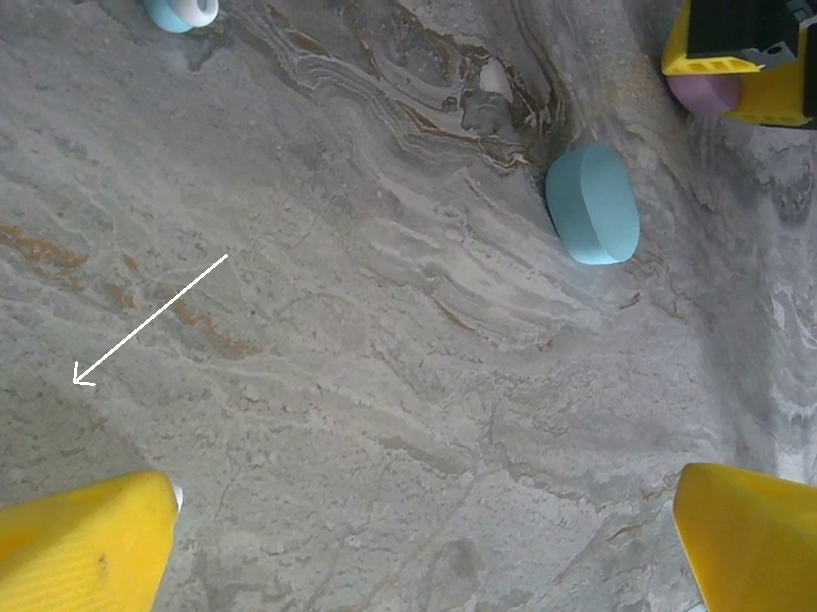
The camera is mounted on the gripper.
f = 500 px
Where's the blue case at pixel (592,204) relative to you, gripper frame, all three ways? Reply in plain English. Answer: The TCP reaches the blue case at pixel (592,204) after a tool-frame translation of 3.1 inches to the right, 0.6 inches up and 6.3 inches forward.
